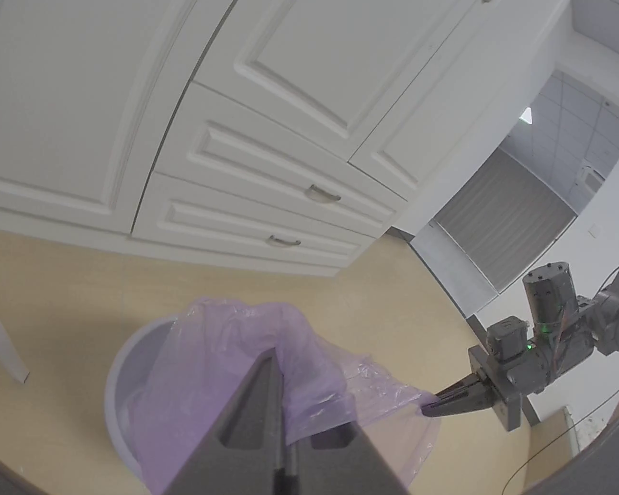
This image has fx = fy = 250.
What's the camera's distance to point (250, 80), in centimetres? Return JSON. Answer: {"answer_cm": 34.9}
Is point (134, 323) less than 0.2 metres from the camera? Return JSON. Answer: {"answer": false}
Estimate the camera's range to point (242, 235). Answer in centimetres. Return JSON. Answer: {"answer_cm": 63.5}
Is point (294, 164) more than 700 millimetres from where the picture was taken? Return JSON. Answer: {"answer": false}
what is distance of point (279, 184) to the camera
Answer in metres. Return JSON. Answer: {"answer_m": 0.551}
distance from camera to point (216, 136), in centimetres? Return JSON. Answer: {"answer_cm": 39.9}
